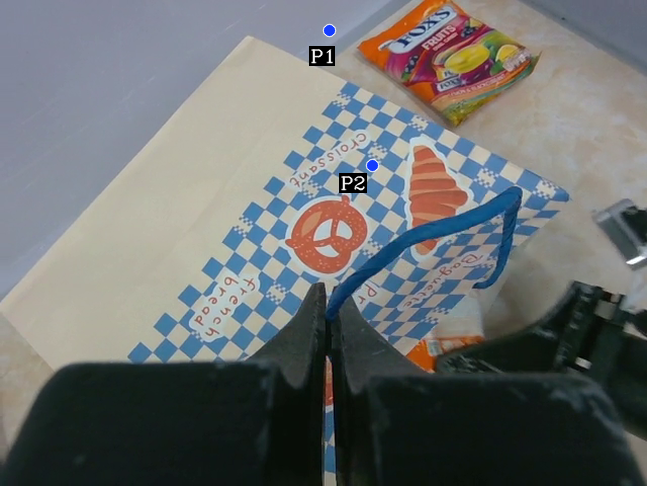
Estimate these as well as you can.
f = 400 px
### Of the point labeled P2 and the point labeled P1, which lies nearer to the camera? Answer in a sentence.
Looking at the point labeled P2 and the point labeled P1, the camera sits closer to the point labeled P2.

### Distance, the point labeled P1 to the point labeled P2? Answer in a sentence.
The distance separating the point labeled P1 and the point labeled P2 is roughly 351 mm.

